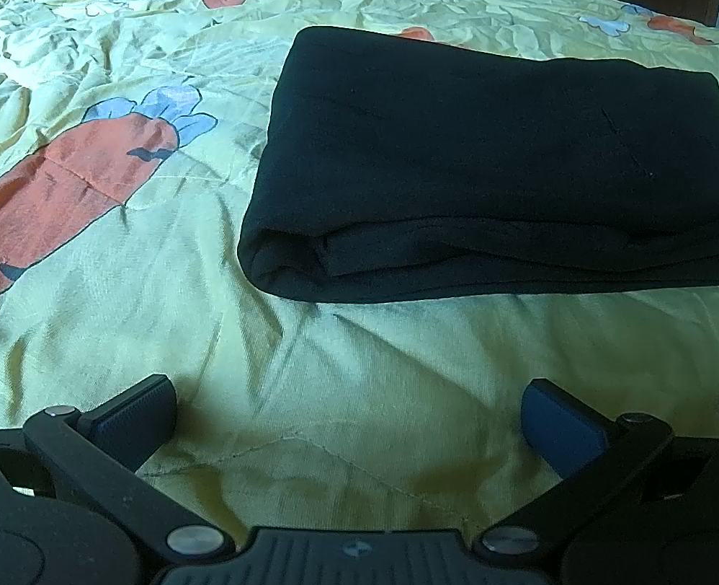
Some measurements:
Q: Estimate the distance from the camera to point [702, 351]. Roughly is fine. Don't use digits.
A: sixteen centimetres
Q: Range to the black pants at [506, 164]? Roughly is fine. Don't use digits.
A: twenty centimetres
Q: Depth to the yellow quilt at [60, 280], please. Roughly is fine. Don't use digits.
A: eighteen centimetres
